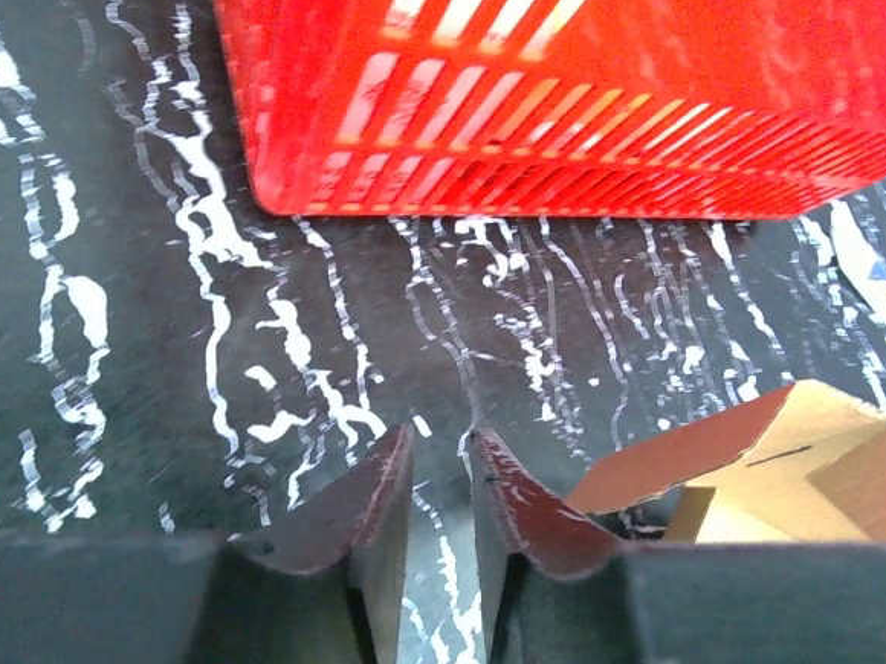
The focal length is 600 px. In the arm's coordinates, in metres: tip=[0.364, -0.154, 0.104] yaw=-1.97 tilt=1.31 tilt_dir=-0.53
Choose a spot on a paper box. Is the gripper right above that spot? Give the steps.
Paper box: at (805, 463)
Going straight down, the gripper lands at: (332, 505)
Offset right in the picture ≈ 0.154 m
Offset up in the picture ≈ 0.015 m
Picture right, in the arm's axes = (cos(yaw), sin(yaw)) = (cos(-1.97), sin(-1.97)) = (-0.389, -0.921)
Picture up, in the arm's axes = (-sin(yaw), cos(yaw)) = (0.921, -0.389)
Move = offset right · picture right + offset up · picture up = 0.154 · (-0.389, -0.921) + 0.015 · (0.921, -0.389) = (-0.046, -0.148) m
Target = tip + move = (0.364, -0.154) + (-0.046, -0.148) = (0.318, -0.302) m
Distance to move = √((-0.046)² + (-0.148)²) = 0.155 m
Lined up (within 0.02 m)? 0.155 ≥ 0.02, so no
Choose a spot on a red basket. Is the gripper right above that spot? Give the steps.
Red basket: at (430, 104)
Going straight down, the gripper lands at: (332, 505)
Offset right in the picture ≈ -0.006 m (measured in the arm's xy plane; from this camera angle, the point appears right of the landing spot)
Offset up in the picture ≈ 0.109 m
Picture right, in the arm's axes = (cos(yaw), sin(yaw)) = (cos(-1.97), sin(-1.97)) = (-0.389, -0.921)
Picture up, in the arm's axes = (-sin(yaw), cos(yaw)) = (0.921, -0.389)
Move = offset right · picture right + offset up · picture up = -0.006 · (-0.389, -0.921) + 0.109 · (0.921, -0.389) = (0.103, -0.037) m
Target = tip + move = (0.364, -0.154) + (0.103, -0.037) = (0.467, -0.191) m
Distance to move = √(0.103² + (-0.037)²) = 0.109 m
Lined up (within 0.02 m)? 0.109 ≥ 0.02, so no
